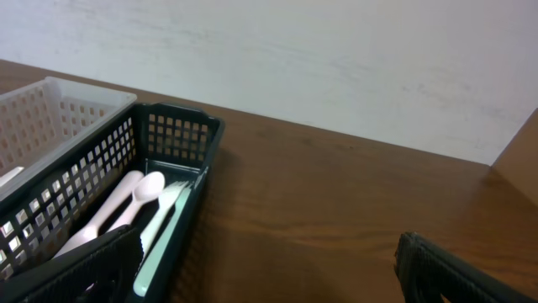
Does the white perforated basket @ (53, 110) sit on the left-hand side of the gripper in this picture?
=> yes
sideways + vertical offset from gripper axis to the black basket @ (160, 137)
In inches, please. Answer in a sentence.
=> The in-plane displacement from the gripper axis to the black basket @ (160, 137) amounts to 5.8 inches left and 2.7 inches down.
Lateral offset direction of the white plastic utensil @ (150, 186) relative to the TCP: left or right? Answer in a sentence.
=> Relative to the gripper, the white plastic utensil @ (150, 186) is on the left.
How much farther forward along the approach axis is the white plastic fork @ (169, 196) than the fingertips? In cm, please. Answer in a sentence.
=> The axial distance from the jaws to the white plastic fork @ (169, 196) is 19.0 centimetres.
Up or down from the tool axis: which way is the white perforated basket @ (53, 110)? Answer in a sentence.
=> For pointing at the white perforated basket @ (53, 110), the required vertical shift in the tool frame is down.
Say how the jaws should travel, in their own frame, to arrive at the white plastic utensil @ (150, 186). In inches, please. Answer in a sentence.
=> The hand-frame displacement from the fingertips to the white plastic utensil @ (150, 186) is 5.5 inches left, 4.0 inches down and 7.9 inches forward.
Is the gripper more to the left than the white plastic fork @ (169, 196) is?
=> no
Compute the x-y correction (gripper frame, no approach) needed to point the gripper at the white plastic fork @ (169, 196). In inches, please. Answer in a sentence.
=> Aligning the claw with the white plastic fork @ (169, 196) in the gripper's own frame takes 4.4 inches left and 4.2 inches down.
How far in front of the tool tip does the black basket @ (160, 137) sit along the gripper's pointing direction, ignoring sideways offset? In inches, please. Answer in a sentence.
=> Along where the gripper points, the separation between its tips and the black basket @ (160, 137) is 10.8 inches.
